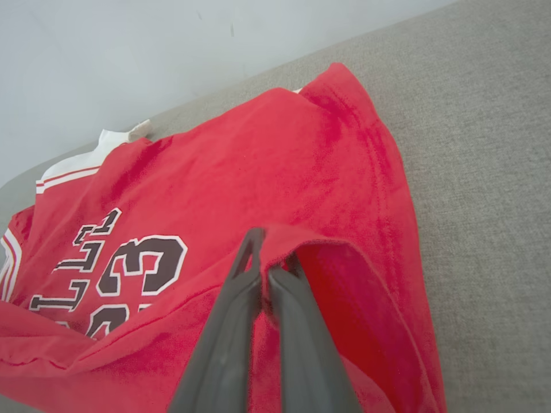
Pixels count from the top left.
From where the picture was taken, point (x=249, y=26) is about 0.420 meters away.
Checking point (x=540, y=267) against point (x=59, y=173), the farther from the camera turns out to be point (x=59, y=173).
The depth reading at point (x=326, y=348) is 0.058 meters.
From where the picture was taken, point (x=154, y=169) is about 0.264 meters away.
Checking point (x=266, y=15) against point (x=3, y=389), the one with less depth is point (x=3, y=389).
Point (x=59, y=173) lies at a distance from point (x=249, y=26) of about 0.320 meters.
